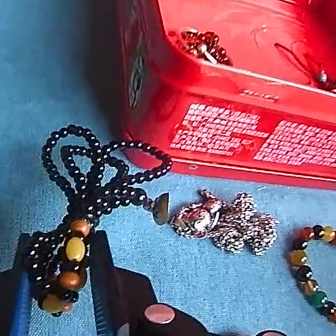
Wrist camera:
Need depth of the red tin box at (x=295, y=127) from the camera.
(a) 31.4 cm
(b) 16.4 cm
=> (b)
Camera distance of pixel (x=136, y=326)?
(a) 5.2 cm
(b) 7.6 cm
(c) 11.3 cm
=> (b)
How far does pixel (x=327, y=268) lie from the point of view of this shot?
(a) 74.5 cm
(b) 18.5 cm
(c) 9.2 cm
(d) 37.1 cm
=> (b)
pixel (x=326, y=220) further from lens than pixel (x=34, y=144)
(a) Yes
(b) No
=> (a)
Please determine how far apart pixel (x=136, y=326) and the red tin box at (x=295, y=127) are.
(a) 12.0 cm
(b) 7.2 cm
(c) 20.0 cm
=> (a)
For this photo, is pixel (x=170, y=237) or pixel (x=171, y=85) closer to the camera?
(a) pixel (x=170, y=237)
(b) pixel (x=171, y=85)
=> (b)
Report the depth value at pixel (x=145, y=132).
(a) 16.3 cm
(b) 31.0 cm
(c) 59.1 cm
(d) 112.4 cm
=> (a)
